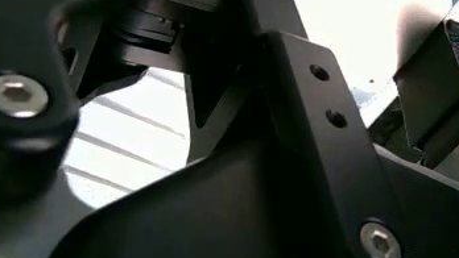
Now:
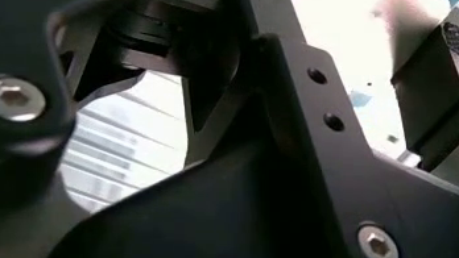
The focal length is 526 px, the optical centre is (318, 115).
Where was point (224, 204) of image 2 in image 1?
on the gripper
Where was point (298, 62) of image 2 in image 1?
moved
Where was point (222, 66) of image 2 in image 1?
on the gripper
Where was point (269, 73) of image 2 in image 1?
on the gripper
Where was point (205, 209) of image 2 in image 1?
on the gripper
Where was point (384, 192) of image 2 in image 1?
on the gripper
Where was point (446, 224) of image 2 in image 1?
on the gripper
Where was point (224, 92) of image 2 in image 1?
on the gripper
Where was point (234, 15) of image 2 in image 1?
on the gripper
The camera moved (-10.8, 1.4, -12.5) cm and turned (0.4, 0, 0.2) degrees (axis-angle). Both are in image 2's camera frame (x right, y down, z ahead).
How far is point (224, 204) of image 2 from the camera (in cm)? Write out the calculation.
Match in image 1: it moves with the camera, so can't triangulate
Depth by eye ≈ 7.2 cm
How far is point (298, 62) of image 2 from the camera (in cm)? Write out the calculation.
Match in image 1: it moved, so can't triangulate
Depth by eye ≈ 9.1 cm
